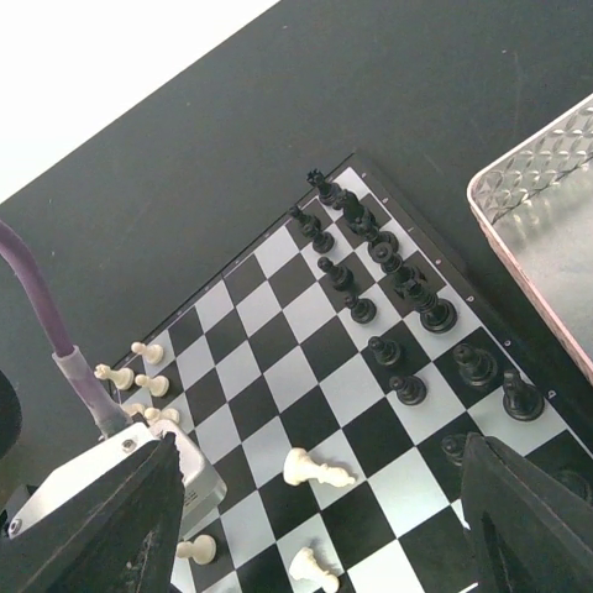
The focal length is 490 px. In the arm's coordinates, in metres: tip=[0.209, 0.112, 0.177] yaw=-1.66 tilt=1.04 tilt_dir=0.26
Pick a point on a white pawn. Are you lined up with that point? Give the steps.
White pawn: pixel (303, 567)
Spot straight below the gripper: (506, 515)
Offset right in the image ≈ -0.102 m
Offset up in the image ≈ -0.022 m
Image right, in the arm's axes = (cos(yaw), sin(yaw)) = (cos(-1.66), sin(-1.66)) = (-0.089, -0.996)
Image up, in the arm's axes = (-sin(yaw), cos(yaw)) = (0.996, -0.089)
Move = offset right × image right + offset up × image up = -0.102 × (-0.089, -0.996) + (-0.022) × (0.996, -0.089) = (-0.013, 0.104) m
Target = tip + move = (0.209, 0.112) + (-0.013, 0.104) = (0.196, 0.216) m
Length of the move = √((-0.013)² + 0.104²) = 0.105 m
Lined up (within 0.02 m)? 0.105 ≥ 0.02, so no
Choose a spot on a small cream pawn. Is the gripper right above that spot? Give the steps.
Small cream pawn: pixel (152, 352)
Spot straight below the gripper: (506, 515)
Offset right in the image ≈ -0.239 m
Offset up in the image ≈ 0.123 m
Image right, in the arm's axes = (cos(yaw), sin(yaw)) = (cos(-1.66), sin(-1.66)) = (-0.089, -0.996)
Image up, in the arm's axes = (-sin(yaw), cos(yaw)) = (0.996, -0.089)
Move = offset right × image right + offset up × image up = -0.239 × (-0.089, -0.996) + 0.123 × (0.996, -0.089) = (0.144, 0.227) m
Target = tip + move = (0.209, 0.112) + (0.144, 0.227) = (0.353, 0.339) m
Length of the move = √(0.144² + 0.227²) = 0.269 m
Lined up (within 0.02 m)? 0.269 ≥ 0.02, so no
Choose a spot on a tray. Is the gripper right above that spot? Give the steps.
Tray: pixel (591, 210)
Spot straight below the gripper: (506, 515)
Offset right in the image ≈ 0.069 m
Offset up in the image ≈ 0.145 m
Image right, in the arm's axes = (cos(yaw), sin(yaw)) = (cos(-1.66), sin(-1.66)) = (-0.089, -0.996)
Image up, in the arm's axes = (-sin(yaw), cos(yaw)) = (0.996, -0.089)
Move = offset right × image right + offset up × image up = 0.069 × (-0.089, -0.996) + 0.145 × (0.996, -0.089) = (0.138, -0.082) m
Target = tip + move = (0.209, 0.112) + (0.138, -0.082) = (0.347, 0.030) m
Length of the move = √(0.138² + (-0.082)²) = 0.161 m
Lined up (within 0.02 m)? 0.161 ≥ 0.02, so no
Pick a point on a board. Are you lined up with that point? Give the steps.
Board: pixel (272, 371)
Spot straight below the gripper: (506, 515)
Offset right in the image ≈ -0.127 m
Offset up in the image ≈ 0.089 m
Image right, in the arm's axes = (cos(yaw), sin(yaw)) = (cos(-1.66), sin(-1.66)) = (-0.089, -0.996)
Image up, in the arm's axes = (-sin(yaw), cos(yaw)) = (0.996, -0.089)
Move = offset right × image right + offset up × image up = -0.127 × (-0.089, -0.996) + 0.089 × (0.996, -0.089) = (0.100, 0.119) m
Target = tip + move = (0.209, 0.112) + (0.100, 0.119) = (0.309, 0.231) m
Length of the move = √(0.100² + 0.119²) = 0.155 m
Lined up (within 0.02 m)? 0.155 ≥ 0.02, so no
